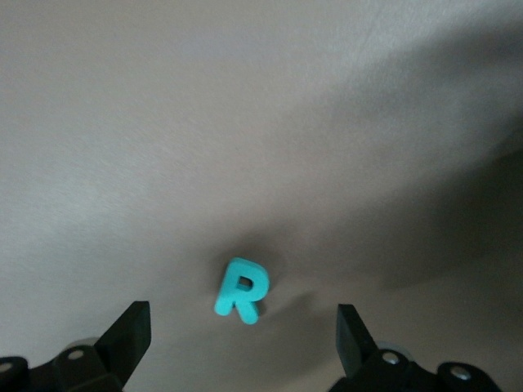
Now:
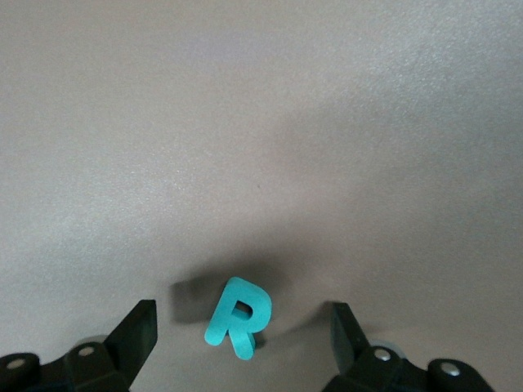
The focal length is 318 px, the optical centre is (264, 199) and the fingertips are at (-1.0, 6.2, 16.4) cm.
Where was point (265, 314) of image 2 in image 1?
[265, 286]
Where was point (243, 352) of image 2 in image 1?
[248, 318]
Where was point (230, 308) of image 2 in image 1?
[233, 283]
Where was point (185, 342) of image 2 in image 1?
[196, 311]
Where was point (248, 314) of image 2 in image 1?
[249, 287]
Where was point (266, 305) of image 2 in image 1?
[265, 278]
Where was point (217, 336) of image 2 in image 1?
[225, 308]
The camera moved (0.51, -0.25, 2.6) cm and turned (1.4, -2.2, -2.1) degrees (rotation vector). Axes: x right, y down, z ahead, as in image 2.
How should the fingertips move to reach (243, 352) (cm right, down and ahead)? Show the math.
Same point in image 1: (248, 318)
Lens distortion: small
With the camera's turn undone = (248, 318) rotated by (-1.4, 2.2, 2.1) degrees = (256, 326)
Shift in y = 326 - 352 = -26 px
Pixels from centre = 326 - 199 = 127 px
Depth = (focal length · move down - pixels from centre · move ahead) / shift = (318 · (-0.25) - 127 · 2.6) / (-26) = (-79.5 - 330.2) / (-26) = -409.7 / (-26) = 15.8 cm
Right of the camera = (x - centre x) · depth / focal length = (243 - 264) · 15.8 / 318 = -1.0 cm
Down from the camera = (y - centre y) · depth / focal length = (352 - 199) · 15.8 / 318 = 7.6 cm
Offset = (right, down, depth) - fingertips = (-1.0, 7.6, 15.8) - (-1.0, 6.2, 16.4) = (0.0, 1.4, -0.6) cm
Between the fingers? maybe
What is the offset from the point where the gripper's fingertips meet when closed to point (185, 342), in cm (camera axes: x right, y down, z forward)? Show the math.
Same point in image 1: (196, 311)
Lens distortion: small
With the camera's turn undone = (196, 311) rotated by (-1.4, 2.2, 2.1) degrees = (204, 317)
Shift in y = 317 - 342 = -25 px
Pixels from centre = 317 - 199 = 118 px
Depth = (focal length · move down - pixels from centre · move ahead) / shift = (318 · (-0.25) - 118 · 2.6) / (-25) = (-79.5 - 306.8) / (-25) = -386.3 / (-25) = 15.5 cm
Right of the camera = (x - centre x) · depth / focal length = (185 - 264) · 15.5 / 318 = -3.9 cm
Down from the camera = (y - centre y) · depth / focal length = (342 - 199) · 15.5 / 318 = 7.0 cm
Offset = (right, down, depth) - fingertips = (-3.9, 7.0, 15.5) - (-1.0, 6.2, 16.4) = (-2.9, 0.8, -0.9) cm
Between the fingers? maybe
